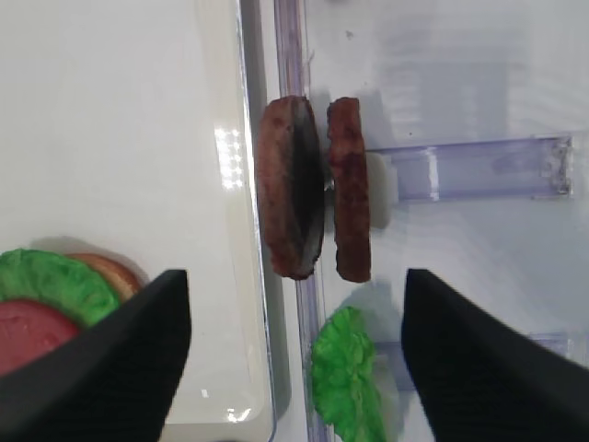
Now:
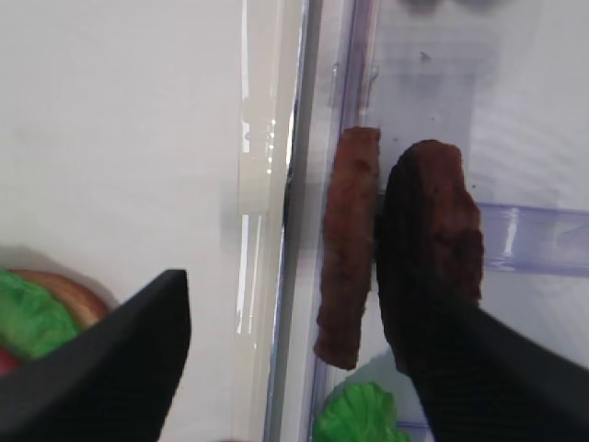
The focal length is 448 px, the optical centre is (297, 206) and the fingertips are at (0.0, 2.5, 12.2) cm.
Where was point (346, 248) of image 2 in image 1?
[268, 181]
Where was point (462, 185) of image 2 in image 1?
[355, 125]
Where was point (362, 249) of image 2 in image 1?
[279, 180]
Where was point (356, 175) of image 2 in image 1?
[273, 129]
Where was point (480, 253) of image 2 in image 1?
[363, 170]
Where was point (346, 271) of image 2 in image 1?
[270, 198]
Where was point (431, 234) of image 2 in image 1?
[328, 161]
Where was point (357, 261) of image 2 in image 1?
[276, 189]
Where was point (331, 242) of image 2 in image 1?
[259, 179]
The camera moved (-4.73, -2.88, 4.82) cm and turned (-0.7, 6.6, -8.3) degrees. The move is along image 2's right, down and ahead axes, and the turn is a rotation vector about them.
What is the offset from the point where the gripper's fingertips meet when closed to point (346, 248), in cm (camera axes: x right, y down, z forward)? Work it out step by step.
Match in image 1: (268, 181)
Lens distortion: small
With the camera's turn undone = (268, 181) rotated by (0.7, -6.6, 8.3) degrees = (220, 167)
Parallax in x = 220 - 346 = -126 px
Pixels from centre = 220 - 297 = -77 px
Depth = (focal length · move right - pixels from centre · move ahead) / parallax = (448 · (-4.73) - (-77) · 4.82) / (-126) = (-2119.04 - (-371.14)) / (-126) = -1747.9 / (-126) = 13.9 cm
Right of the camera = (x - centre x) · depth / focal length = (346 - 297) · 13.9 / 448 = 1.5 cm
Down from the camera = (y - centre y) · depth / focal length = (248 - 206) · 13.9 / 448 = 1.3 cm
Offset = (right, down, depth) - fingertips = (1.5, 1.3, 13.9) - (0.0, 2.5, 12.2) = (1.5, -1.2, 1.7) cm
Would closing now pinch that exact spot? no
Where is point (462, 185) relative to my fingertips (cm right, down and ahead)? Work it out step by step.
Match in image 1: (355, 125)
Lens distortion: small
With the camera's turn undone = (355, 125) rotated by (0.7, -6.6, 8.3) degrees = (315, 126)
Parallax in x = 315 - 462 = -147 px
Pixels from centre = 315 - 297 = 18 px
Depth = (focal length · move right - pixels from centre · move ahead) / parallax = (448 · (-4.73) - 18 · 4.82) / (-147) = (-2119.04 - 86.76) / (-147) = -2205.8 / (-147) = 15.0 cm
Right of the camera = (x - centre x) · depth / focal length = (462 - 297) · 15.0 / 448 = 5.5 cm
Down from the camera = (y - centre y) · depth / focal length = (185 - 206) · 15.0 / 448 = -0.7 cm
Offset = (right, down, depth) - fingertips = (5.5, -0.7, 15.0) - (0.0, 2.5, 12.2) = (5.5, -3.2, 2.8) cm
Would closing now pinch that exact spot? no
